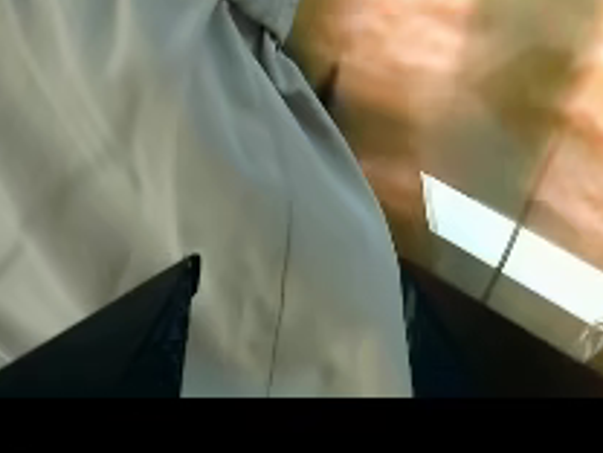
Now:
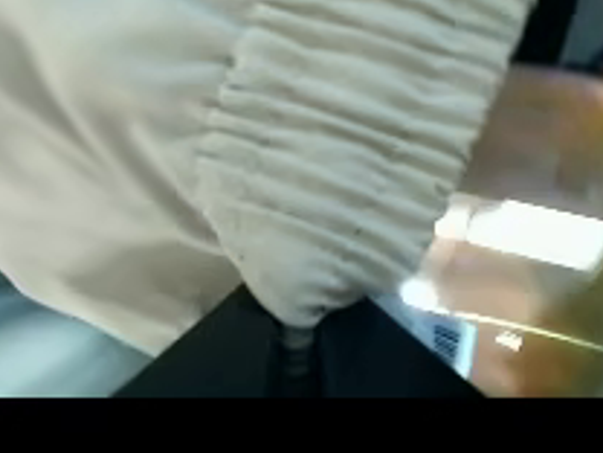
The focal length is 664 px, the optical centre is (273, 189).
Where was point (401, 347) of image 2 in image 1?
on the gripper
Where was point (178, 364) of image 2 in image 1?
on the gripper
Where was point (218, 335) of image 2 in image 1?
on the gripper
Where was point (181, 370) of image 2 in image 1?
on the gripper
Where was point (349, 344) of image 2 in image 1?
on the gripper
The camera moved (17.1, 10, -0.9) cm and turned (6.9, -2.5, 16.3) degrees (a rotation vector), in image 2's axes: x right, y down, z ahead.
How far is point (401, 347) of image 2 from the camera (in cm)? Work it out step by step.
Match in image 1: it moves with the camera, so can't triangulate
Depth ≈ 11.7 cm
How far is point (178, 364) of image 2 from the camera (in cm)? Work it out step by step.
Match in image 1: it moves with the camera, so can't triangulate
Depth ≈ 11.0 cm
